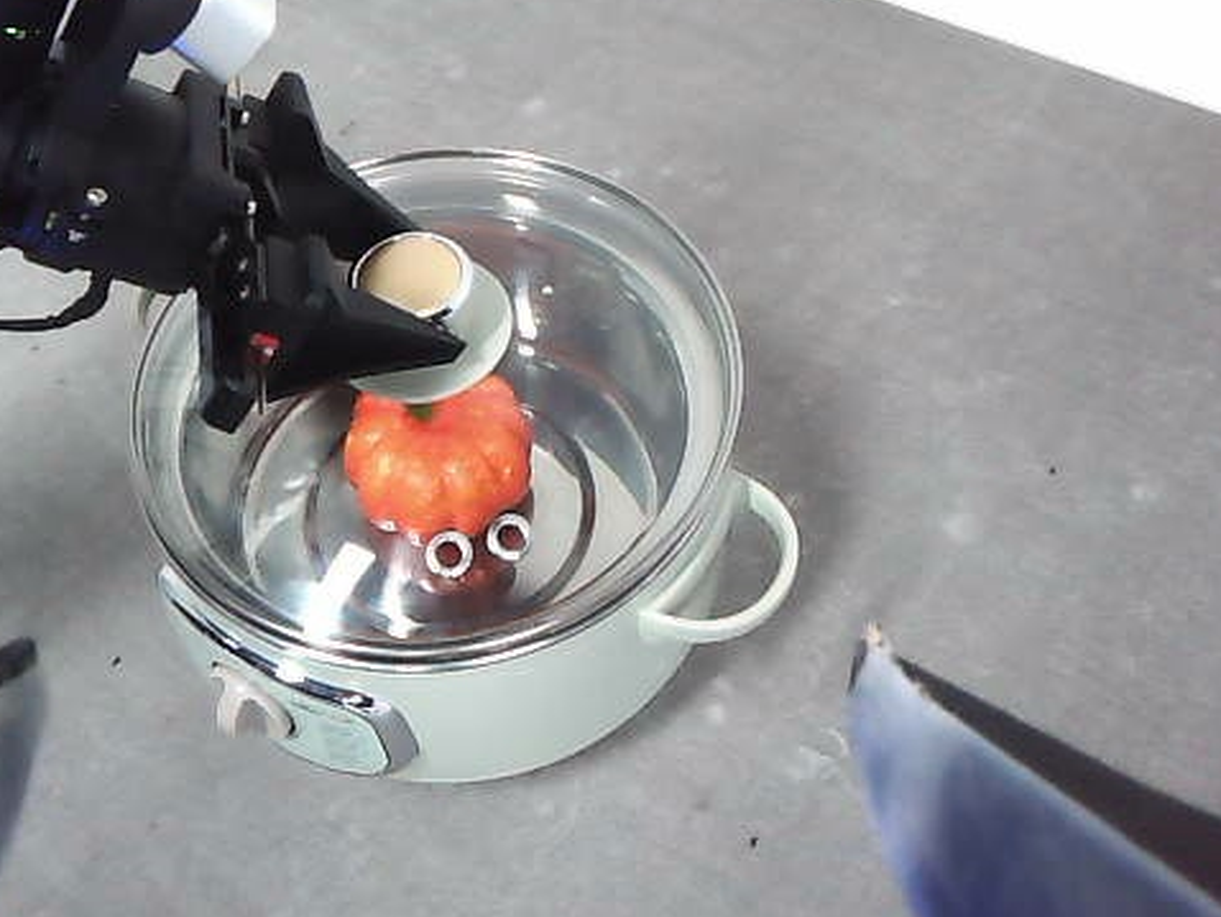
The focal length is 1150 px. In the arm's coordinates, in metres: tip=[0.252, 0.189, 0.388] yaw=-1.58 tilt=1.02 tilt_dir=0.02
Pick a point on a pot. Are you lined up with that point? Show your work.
Pot: at (371, 667)
Where the gripper would land if lowered straight down: below the picture
Error right in the picture ≈ -0.038 m
Error up in the picture ≈ 0.118 m
Picture right, in the arm's axes = (cos(yaw), sin(yaw)) = (cos(-1.58), sin(-1.58)) = (-0.009, -1.000)
Picture up, in the arm's axes = (-sin(yaw), cos(yaw)) = (1.000, -0.009)
Move = error right × picture right + error up × picture up = -0.038 × (-0.009, -1.000) + 0.118 × (1.000, -0.009) = (0.118, 0.037) m
Target = tip + move = (0.252, 0.189) + (0.118, 0.037) = (0.370, 0.226) m
Distance to move = √(0.118² + 0.037²) = 0.124 m
Lined up (within 0.02 m)? 0.124 ≥ 0.02, so no
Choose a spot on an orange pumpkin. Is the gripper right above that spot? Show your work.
Orange pumpkin: at (435, 466)
Where the gripper would land if lowered straight down: below the picture
Error right in the picture ≈ -0.019 m
Error up in the picture ≈ 0.217 m
Picture right, in the arm's axes = (cos(yaw), sin(yaw)) = (cos(-1.58), sin(-1.58)) = (-0.009, -1.000)
Picture up, in the arm's axes = (-sin(yaw), cos(yaw)) = (1.000, -0.009)
Move = error right × picture right + error up × picture up = -0.019 × (-0.009, -1.000) + 0.217 × (1.000, -0.009) = (0.217, 0.017) m
Target = tip + move = (0.252, 0.189) + (0.217, 0.017) = (0.469, 0.206) m
Distance to move = √(0.217² + 0.017²) = 0.218 m
Lined up (within 0.02 m)? 0.218 ≥ 0.02, so no
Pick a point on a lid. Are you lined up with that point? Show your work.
Lid: at (621, 361)
Where the gripper would land if lowered straight down: below the picture
Error right in the picture ≈ 0.063 m
Error up in the picture ≈ 0.283 m
Picture right, in the arm's axes = (cos(yaw), sin(yaw)) = (cos(-1.58), sin(-1.58)) = (-0.009, -1.000)
Picture up, in the arm's axes = (-sin(yaw), cos(yaw)) = (1.000, -0.009)
Move = error right × picture right + error up × picture up = 0.063 × (-0.009, -1.000) + 0.283 × (1.000, -0.009) = (0.282, -0.066) m
Target = tip + move = (0.252, 0.189) + (0.282, -0.066) = (0.534, 0.123) m
Distance to move = √(0.282² + (-0.066)²) = 0.290 m
Lined up (within 0.02 m)? 0.290 ≥ 0.02, so no
